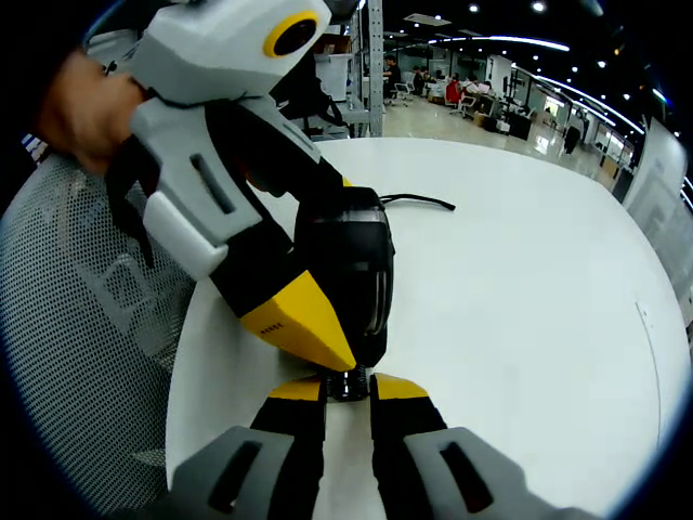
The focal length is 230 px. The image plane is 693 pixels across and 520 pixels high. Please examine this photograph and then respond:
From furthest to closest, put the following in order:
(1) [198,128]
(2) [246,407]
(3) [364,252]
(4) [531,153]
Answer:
(4) [531,153]
(2) [246,407]
(3) [364,252]
(1) [198,128]

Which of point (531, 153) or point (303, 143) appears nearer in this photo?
point (303, 143)

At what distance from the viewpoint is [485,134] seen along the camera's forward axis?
2828mm

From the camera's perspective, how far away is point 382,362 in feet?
0.448

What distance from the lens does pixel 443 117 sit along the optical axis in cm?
325.7

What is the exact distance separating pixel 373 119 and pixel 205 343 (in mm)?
894

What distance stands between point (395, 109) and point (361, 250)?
4514 mm

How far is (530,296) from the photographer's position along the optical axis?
160 mm

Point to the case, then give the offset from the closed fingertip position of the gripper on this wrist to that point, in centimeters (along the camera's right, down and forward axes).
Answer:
(347, 271), offset (-0.5, -6.0, -3.2)

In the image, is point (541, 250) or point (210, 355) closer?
point (210, 355)

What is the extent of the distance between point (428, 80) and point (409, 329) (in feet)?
18.784

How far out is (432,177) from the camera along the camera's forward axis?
0.291 metres

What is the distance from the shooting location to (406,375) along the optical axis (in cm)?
13.0

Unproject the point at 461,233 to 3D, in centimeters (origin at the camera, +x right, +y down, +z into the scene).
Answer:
(11.4, -3.5, 21.3)

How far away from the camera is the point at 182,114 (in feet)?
0.169

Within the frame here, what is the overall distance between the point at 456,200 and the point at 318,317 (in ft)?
0.796

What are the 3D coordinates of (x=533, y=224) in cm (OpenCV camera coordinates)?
(24.0, -5.6, 22.6)

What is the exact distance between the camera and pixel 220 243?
56mm
